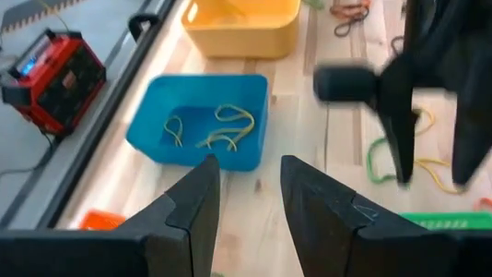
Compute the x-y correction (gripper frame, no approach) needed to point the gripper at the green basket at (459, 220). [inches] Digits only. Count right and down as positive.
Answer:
[8.1, 5.0]
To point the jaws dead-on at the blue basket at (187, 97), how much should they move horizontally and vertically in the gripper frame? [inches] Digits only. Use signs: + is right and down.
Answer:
[-2.8, 3.3]
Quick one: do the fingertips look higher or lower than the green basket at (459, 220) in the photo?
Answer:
Higher
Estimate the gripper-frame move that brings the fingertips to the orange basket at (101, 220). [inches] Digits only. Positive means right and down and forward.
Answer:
[-6.2, 7.3, 7.7]
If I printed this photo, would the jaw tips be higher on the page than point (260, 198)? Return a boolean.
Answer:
True
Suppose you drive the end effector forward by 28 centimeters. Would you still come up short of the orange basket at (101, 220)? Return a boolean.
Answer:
False
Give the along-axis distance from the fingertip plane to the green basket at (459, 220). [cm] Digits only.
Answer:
12.6
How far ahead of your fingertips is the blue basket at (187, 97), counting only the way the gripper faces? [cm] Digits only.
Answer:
37.0
